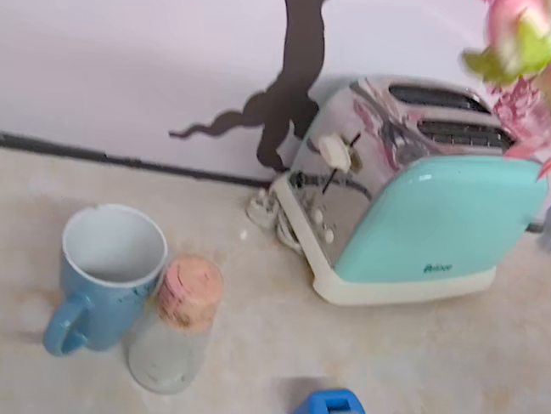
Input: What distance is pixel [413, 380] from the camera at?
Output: Estimated at 60.9 cm.
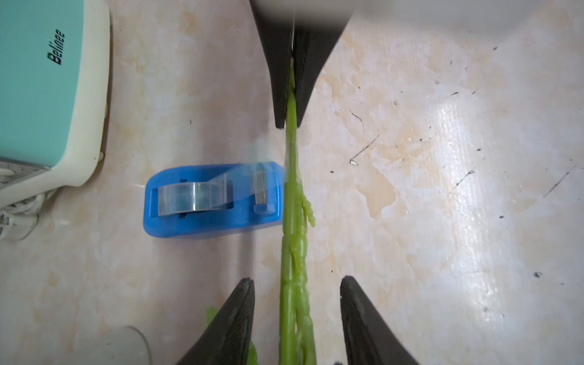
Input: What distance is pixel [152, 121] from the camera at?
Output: Estimated at 25.6 cm.
